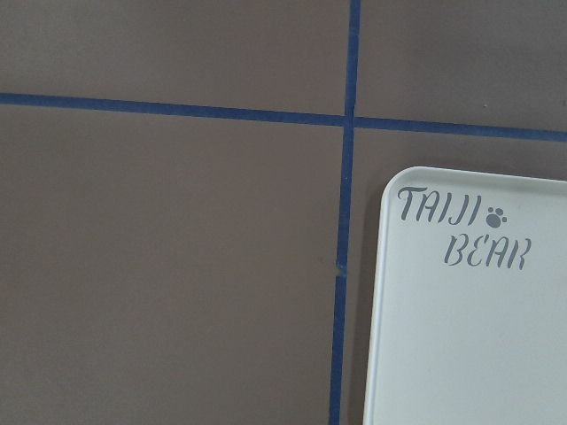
<question>Looking at this photo, what's the depth of the surface at (365,94) (inches)? Format: JSON</question>
<answer>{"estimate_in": 14.9}</answer>
<question>does the surface at (141,67) sit further than 6.5 inches away from the lens
Format: JSON</question>
<answer>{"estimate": true}</answer>
<question>What's the camera depth reading for the surface at (18,33) (inches)? Format: JSON</question>
<answer>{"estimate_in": 14.3}</answer>
<question>Tell me if the surface at (474,103) is nearer to the camera than 40 inches. Format: JSON</question>
<answer>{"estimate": true}</answer>
<question>How much distance separates the camera from the surface at (65,95) (inches)? Format: JSON</question>
<answer>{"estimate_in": 14.3}</answer>
<question>How far is the surface at (143,389) located from the surface at (18,33) (inches)? Format: JSON</question>
<answer>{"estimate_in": 13.1}</answer>
